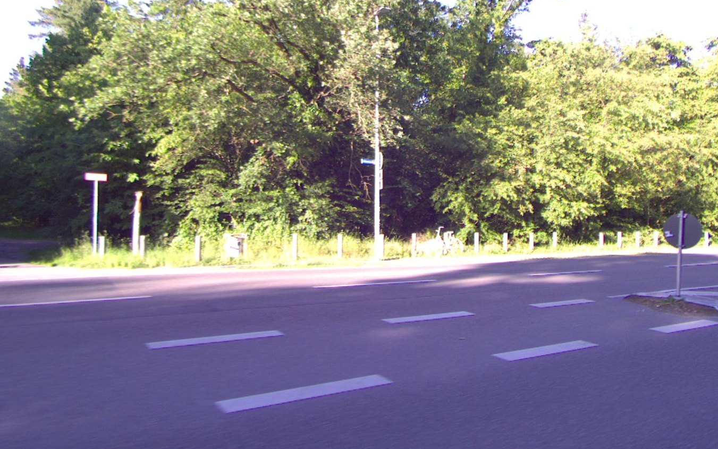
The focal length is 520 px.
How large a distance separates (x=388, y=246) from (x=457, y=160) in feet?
23.7

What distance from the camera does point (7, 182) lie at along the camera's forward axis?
56.0 meters

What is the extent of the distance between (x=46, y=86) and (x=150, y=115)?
87.9 feet

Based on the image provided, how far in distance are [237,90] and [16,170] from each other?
40.7 meters

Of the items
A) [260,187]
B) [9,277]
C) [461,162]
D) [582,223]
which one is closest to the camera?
[9,277]

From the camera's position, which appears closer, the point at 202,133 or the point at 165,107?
the point at 165,107

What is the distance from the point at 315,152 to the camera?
21.9 m

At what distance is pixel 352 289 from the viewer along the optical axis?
366 inches

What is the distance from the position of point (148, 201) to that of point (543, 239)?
18813mm

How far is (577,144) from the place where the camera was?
26277 millimetres

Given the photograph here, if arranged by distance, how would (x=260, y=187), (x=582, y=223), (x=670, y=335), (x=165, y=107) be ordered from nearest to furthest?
(x=670, y=335)
(x=165, y=107)
(x=260, y=187)
(x=582, y=223)

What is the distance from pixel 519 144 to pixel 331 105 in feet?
29.1

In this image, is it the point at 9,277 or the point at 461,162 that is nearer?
the point at 9,277

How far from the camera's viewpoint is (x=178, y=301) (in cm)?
775

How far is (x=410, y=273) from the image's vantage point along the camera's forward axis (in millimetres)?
11696

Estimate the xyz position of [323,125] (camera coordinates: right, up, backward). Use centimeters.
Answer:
(-153, 410, -2238)

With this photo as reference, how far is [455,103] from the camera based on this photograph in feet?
107

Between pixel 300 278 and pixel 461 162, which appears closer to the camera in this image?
pixel 300 278

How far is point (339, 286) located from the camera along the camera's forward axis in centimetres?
966

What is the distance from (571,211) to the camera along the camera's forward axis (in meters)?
26.2

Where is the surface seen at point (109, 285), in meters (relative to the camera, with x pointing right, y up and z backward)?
(-4.40, -1.03, -9.14)

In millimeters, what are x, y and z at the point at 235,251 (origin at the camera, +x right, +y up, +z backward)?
(-4252, -876, -17806)

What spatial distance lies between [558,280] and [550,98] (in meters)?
17.0
